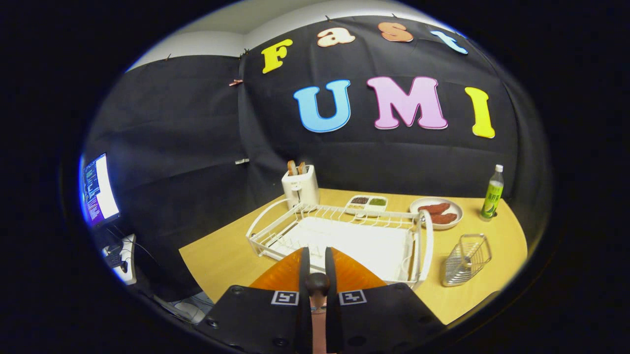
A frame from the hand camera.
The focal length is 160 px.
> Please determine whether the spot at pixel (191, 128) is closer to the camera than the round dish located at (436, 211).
no
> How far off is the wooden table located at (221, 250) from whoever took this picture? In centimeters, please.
42.1 cm
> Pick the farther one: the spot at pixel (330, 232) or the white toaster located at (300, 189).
the white toaster located at (300, 189)
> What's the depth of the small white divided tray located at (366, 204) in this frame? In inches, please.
24.7 in
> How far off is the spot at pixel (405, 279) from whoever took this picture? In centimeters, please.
23.8 cm
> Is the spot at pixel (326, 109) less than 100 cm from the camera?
yes
